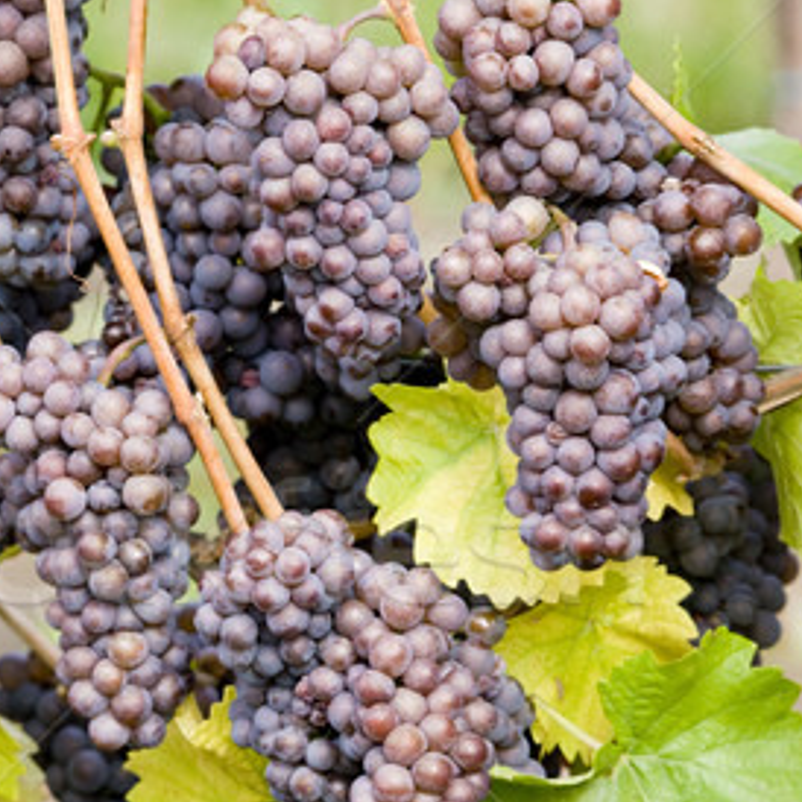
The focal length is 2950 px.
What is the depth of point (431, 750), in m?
0.742
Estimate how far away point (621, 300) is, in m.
0.728
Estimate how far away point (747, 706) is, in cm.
80.2
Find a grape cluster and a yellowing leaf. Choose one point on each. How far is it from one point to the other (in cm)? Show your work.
Grape cluster: at (7, 77), depth ≈ 80.2 cm
Yellowing leaf: at (592, 648), depth ≈ 83.3 cm
Offset across the image ≈ 22.6 cm
Depth offset = 83.3 − 80.2 = 3.1 cm
Straight-line distance = √(offset across the image² + depth offset²) = √(22.6² + 3.1²) = 22.8 cm
